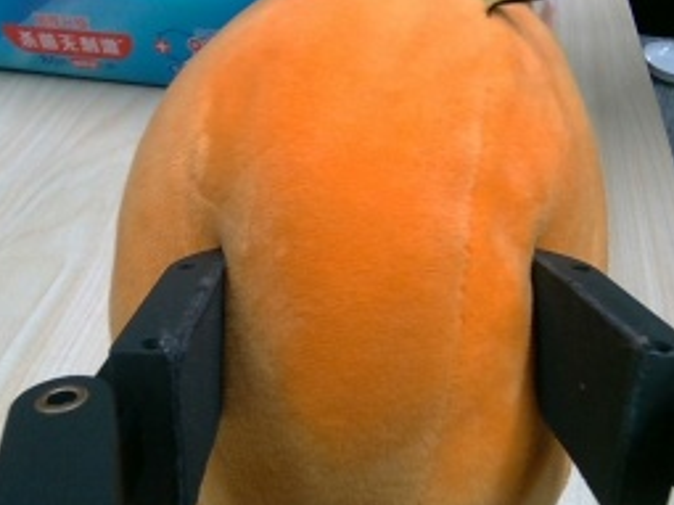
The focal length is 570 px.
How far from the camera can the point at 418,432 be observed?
0.250 feet

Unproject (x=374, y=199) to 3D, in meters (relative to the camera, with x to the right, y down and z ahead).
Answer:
(0.005, -0.007, 0.079)

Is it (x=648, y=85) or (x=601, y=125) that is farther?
(x=648, y=85)

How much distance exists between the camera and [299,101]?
0.083 metres

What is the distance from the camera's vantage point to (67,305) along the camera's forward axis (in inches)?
7.47

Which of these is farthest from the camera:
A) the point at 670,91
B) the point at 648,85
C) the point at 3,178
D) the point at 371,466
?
the point at 670,91

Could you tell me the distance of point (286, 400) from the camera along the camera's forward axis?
0.079m

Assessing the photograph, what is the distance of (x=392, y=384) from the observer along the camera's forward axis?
7.6 centimetres

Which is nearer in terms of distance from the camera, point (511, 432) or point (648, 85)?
point (511, 432)

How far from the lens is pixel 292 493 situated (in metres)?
0.079

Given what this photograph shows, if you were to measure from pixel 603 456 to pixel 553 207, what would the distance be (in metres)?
0.038

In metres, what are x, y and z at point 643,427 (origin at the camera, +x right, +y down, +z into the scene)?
(0.036, 0.021, 0.069)

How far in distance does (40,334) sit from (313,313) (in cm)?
14.1

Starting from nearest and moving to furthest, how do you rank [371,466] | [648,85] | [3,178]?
[371,466], [3,178], [648,85]

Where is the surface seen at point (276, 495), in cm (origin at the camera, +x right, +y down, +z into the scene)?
(-0.9, 3.4, 8.0)

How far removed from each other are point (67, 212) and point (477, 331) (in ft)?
0.614

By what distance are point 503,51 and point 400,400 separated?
2.21 inches

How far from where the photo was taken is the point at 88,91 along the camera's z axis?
27.0cm

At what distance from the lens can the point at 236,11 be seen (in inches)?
9.29

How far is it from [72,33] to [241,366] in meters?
0.227

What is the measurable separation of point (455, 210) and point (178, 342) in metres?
0.041

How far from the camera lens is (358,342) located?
0.251 feet

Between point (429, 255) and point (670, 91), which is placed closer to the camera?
point (429, 255)
